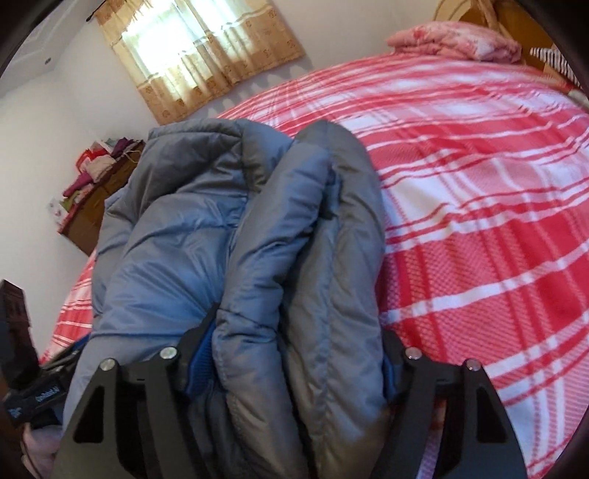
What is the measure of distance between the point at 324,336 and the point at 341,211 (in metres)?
0.057

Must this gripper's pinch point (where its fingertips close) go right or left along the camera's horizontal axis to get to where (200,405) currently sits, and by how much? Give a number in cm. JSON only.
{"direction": "left", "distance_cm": 3.4}

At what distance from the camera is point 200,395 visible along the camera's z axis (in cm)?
7.0

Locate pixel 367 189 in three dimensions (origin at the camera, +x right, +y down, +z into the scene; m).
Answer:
(0.041, -0.030, 0.106)

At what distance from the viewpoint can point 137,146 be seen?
1.925 m

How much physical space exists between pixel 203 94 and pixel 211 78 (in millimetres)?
177

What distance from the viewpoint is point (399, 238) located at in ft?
0.422

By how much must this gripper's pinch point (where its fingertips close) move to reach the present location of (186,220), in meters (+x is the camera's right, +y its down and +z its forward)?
(-0.068, -0.056, 0.010)

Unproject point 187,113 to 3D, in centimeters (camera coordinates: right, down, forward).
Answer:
(-94.8, -130.6, 172.5)

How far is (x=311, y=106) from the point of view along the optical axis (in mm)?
396

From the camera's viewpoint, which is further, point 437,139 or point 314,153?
point 437,139

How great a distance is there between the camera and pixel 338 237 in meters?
0.097

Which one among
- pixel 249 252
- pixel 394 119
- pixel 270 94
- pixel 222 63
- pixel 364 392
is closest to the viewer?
pixel 364 392

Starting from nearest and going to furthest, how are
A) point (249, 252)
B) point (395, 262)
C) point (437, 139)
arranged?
point (249, 252), point (395, 262), point (437, 139)

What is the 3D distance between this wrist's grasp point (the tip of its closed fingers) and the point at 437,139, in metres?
0.220

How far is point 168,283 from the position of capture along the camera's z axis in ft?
0.358

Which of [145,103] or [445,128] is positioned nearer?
[445,128]

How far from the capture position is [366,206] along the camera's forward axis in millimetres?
100

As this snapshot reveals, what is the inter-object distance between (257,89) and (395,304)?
2.209 meters

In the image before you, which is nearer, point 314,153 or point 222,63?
point 314,153

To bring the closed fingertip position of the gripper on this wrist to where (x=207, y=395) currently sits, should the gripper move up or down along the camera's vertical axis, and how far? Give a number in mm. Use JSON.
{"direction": "down", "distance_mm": 23}

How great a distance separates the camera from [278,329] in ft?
0.299

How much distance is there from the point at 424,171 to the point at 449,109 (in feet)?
0.570

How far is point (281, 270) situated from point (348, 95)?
1.423ft

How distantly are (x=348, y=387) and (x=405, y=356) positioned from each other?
0.024m

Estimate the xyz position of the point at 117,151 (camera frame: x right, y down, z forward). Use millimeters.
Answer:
(-1820, -1060, 1747)

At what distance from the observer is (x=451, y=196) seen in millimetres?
127
